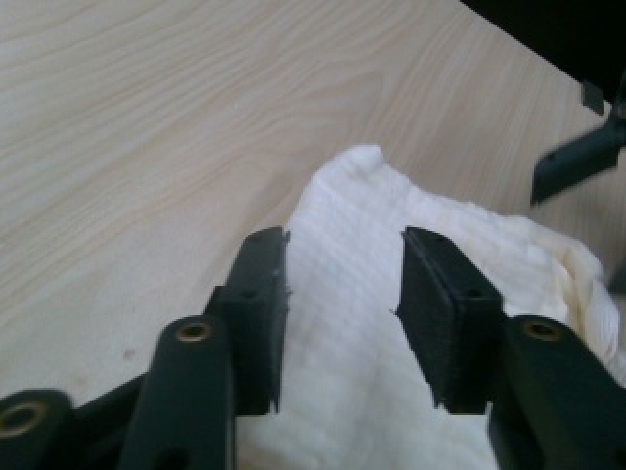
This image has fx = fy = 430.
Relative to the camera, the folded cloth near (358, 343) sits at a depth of 0.12 metres.
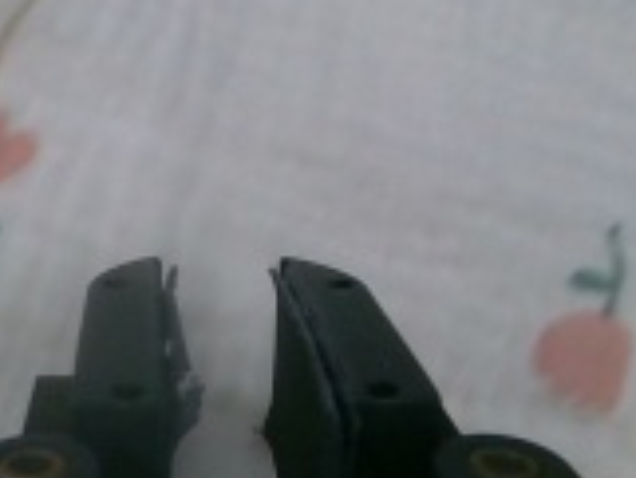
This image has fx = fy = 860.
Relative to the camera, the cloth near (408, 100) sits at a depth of 0.16 metres.
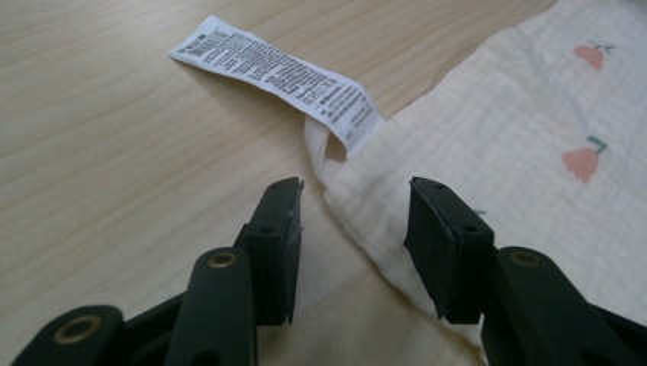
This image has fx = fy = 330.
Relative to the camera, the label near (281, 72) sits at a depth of 0.13 metres.
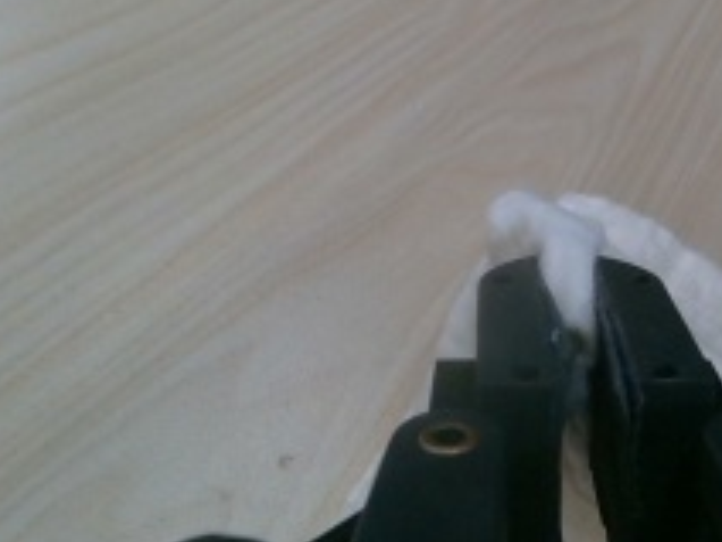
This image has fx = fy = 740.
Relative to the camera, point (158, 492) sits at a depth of 0.17 metres.
